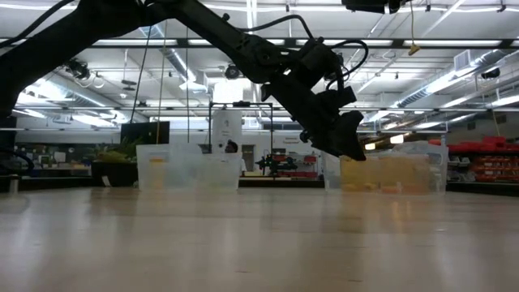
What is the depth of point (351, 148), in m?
0.460
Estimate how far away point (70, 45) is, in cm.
40.9
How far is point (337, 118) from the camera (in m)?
0.425
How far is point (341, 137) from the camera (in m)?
0.402
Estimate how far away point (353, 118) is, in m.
0.404
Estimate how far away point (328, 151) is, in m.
0.531
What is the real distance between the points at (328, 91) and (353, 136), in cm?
12.2
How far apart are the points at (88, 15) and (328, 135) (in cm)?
41.3
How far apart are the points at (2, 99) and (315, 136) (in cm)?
51.3
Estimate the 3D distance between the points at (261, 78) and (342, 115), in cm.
15.5
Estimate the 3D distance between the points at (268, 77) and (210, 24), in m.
0.130
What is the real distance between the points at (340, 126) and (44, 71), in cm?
47.0
